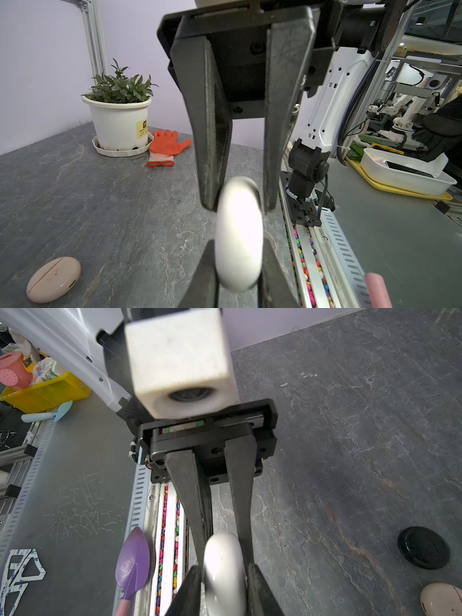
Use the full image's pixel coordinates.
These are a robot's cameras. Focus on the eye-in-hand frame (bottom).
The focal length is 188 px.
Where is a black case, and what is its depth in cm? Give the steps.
Location: (423, 548)
Endpoints: (415, 565), (433, 530)
Size in the image = √((433 - 415)² + (565 - 530)²) = 39 px
Physical size ≈ 5.0 cm
Distance = focal length × physical size / size in the image = 188 × 5.0 / 39 = 24.1 cm
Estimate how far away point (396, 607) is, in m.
0.240
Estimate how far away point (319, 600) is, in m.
0.262
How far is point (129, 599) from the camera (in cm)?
32.4
